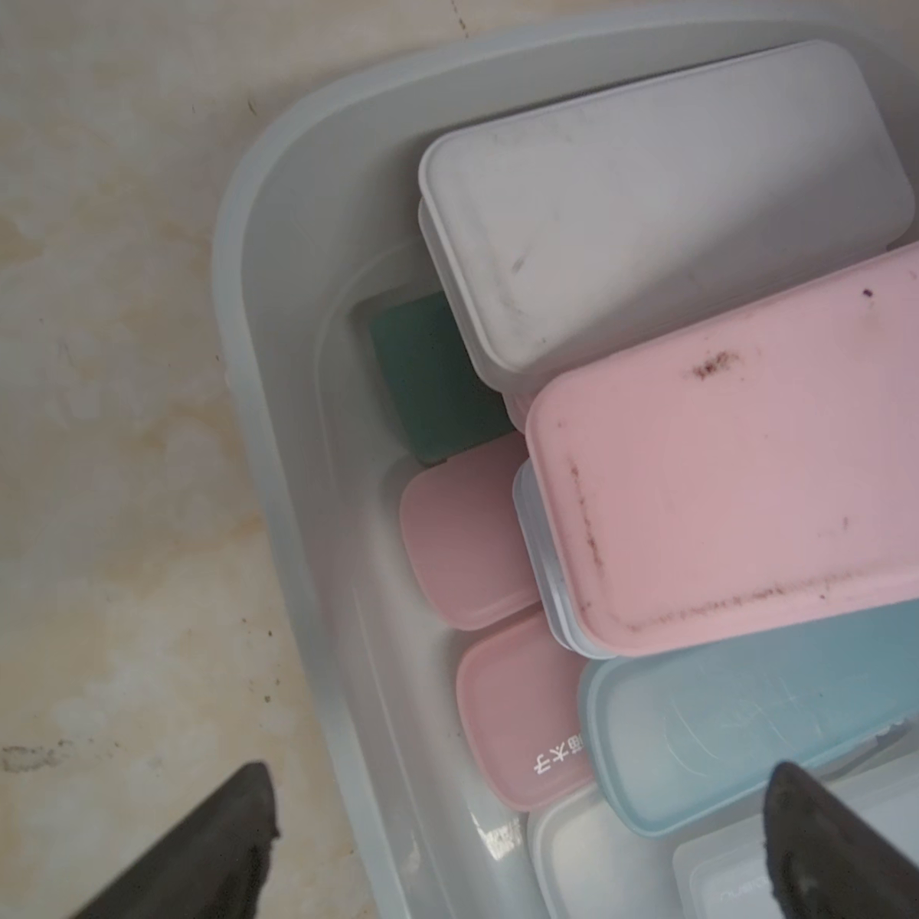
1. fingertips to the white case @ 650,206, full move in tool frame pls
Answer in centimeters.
Right: 5.5 centimeters, up: 8.8 centimeters, forward: 15.3 centimeters
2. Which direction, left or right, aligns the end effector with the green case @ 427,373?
Left
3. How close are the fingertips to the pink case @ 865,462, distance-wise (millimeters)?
About 131 millimeters
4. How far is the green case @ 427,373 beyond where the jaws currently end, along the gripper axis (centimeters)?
About 17.1 centimeters
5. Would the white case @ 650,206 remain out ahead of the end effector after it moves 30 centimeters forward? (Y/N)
N
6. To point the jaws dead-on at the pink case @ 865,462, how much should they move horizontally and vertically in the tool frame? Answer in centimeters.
Right: 10.5 centimeters, up: 2.6 centimeters
